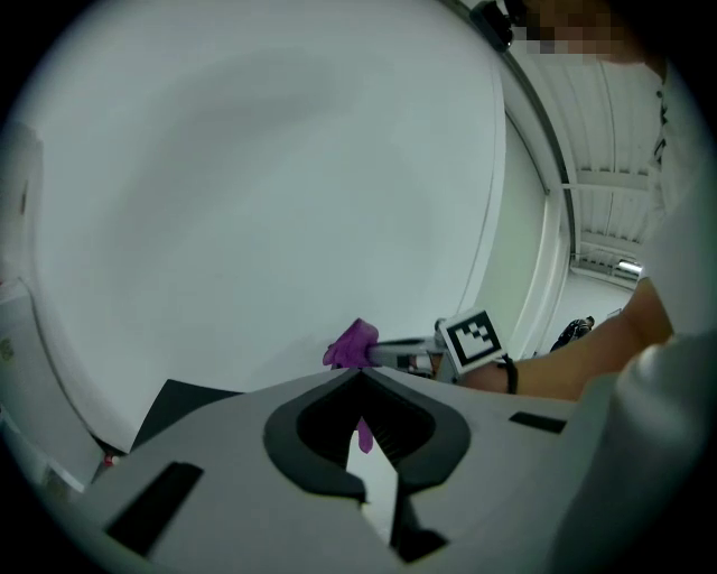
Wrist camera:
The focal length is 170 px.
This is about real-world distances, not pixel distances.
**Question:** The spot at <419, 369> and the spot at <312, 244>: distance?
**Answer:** 278 mm

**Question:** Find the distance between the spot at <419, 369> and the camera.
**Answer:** 216 mm

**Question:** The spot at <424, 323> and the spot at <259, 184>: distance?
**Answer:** 530 mm

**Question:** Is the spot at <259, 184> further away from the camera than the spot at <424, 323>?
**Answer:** nope

